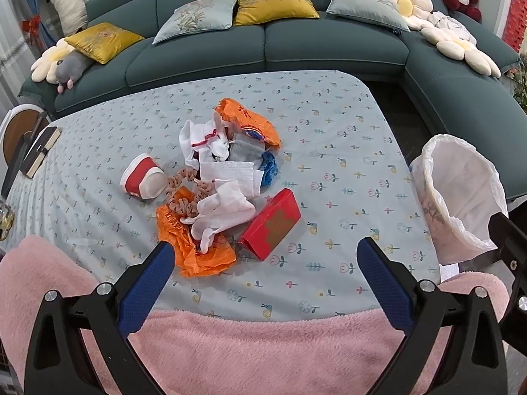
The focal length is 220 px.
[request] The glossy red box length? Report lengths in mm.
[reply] 95 mm
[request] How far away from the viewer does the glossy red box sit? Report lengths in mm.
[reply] 290 mm
